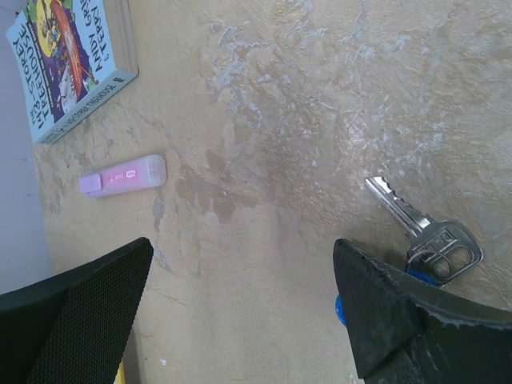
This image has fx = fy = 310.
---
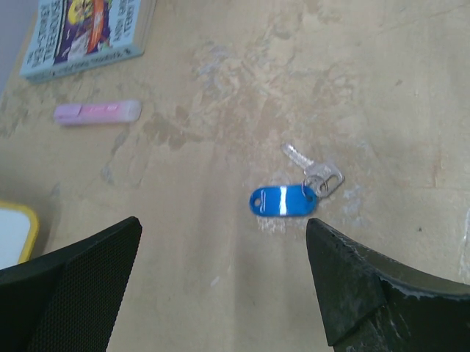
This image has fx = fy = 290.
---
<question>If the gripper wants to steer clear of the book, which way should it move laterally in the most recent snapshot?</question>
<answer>right</answer>
